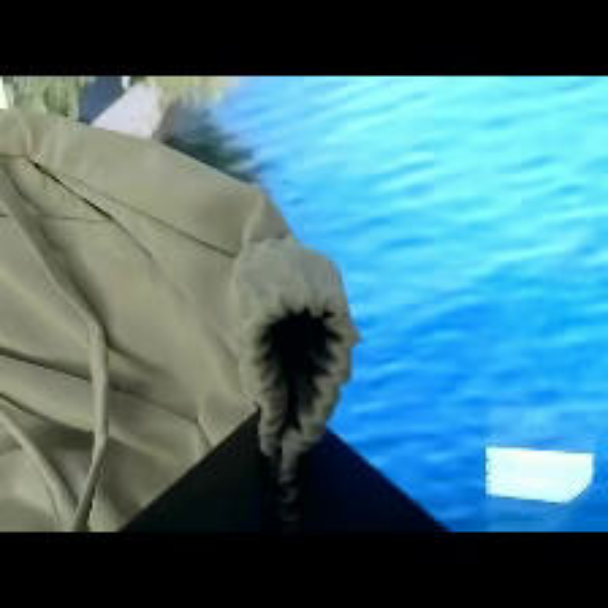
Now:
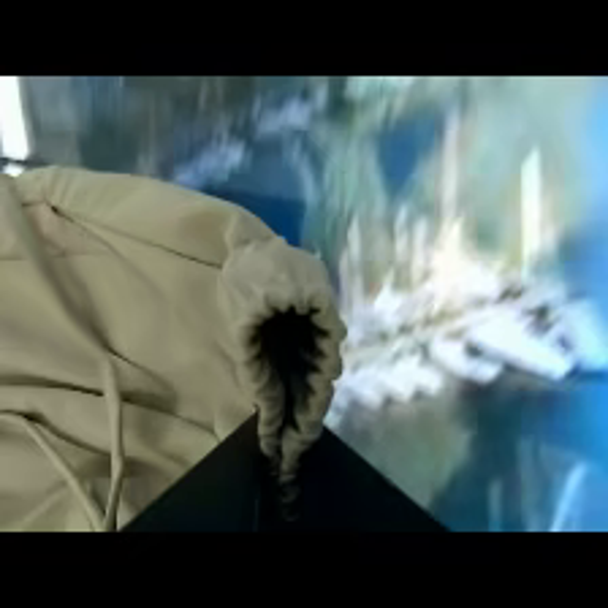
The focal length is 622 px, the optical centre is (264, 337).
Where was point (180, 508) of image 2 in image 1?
on the gripper
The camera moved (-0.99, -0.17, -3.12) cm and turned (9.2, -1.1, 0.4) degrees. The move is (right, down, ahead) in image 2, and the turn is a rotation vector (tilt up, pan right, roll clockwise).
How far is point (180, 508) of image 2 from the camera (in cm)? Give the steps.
Match in image 1: it moves with the camera, so can't triangulate
Depth ≈ 13.1 cm
